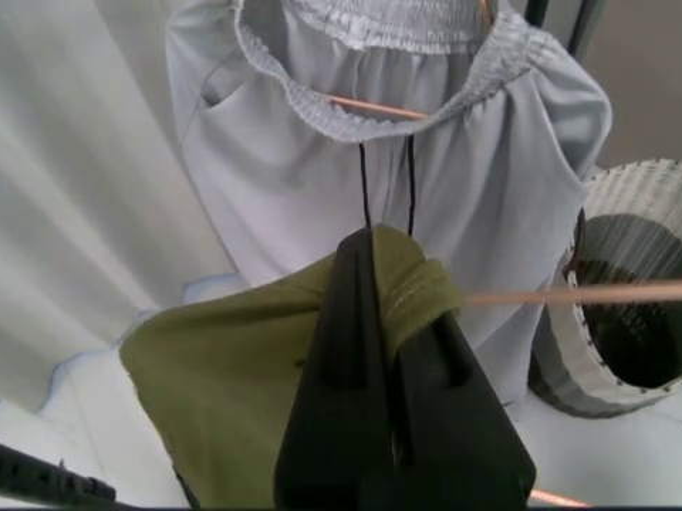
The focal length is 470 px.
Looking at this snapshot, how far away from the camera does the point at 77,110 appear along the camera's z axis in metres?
0.874

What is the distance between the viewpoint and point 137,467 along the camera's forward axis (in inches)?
44.81

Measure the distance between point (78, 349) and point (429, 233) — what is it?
121.3 centimetres

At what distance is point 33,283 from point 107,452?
471 mm

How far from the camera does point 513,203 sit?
395 mm

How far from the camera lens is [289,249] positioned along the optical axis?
61.9 centimetres

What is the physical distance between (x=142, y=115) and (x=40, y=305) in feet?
1.829

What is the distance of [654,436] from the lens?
3.449 feet

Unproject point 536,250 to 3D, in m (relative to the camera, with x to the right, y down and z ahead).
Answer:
(0.178, -0.004, 0.424)

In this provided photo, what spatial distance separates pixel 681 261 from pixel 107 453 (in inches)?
56.82

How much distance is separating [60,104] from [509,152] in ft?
2.746

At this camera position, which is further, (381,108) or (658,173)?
(658,173)

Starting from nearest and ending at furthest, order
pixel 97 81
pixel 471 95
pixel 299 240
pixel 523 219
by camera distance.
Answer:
pixel 471 95
pixel 523 219
pixel 299 240
pixel 97 81

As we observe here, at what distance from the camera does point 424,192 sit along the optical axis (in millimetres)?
436

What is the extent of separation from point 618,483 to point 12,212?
55.51 inches

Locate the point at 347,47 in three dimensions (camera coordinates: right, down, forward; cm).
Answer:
(0.5, -17.0, 37.8)

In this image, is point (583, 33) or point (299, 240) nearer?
point (299, 240)

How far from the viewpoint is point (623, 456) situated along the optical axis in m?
1.035

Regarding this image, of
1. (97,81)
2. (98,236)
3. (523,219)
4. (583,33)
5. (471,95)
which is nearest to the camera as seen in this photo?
(471,95)

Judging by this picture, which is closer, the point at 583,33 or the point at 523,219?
the point at 523,219

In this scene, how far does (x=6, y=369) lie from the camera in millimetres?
1138

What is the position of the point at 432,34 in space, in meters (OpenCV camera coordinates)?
(0.069, -0.166, 0.349)

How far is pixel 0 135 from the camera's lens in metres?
0.816
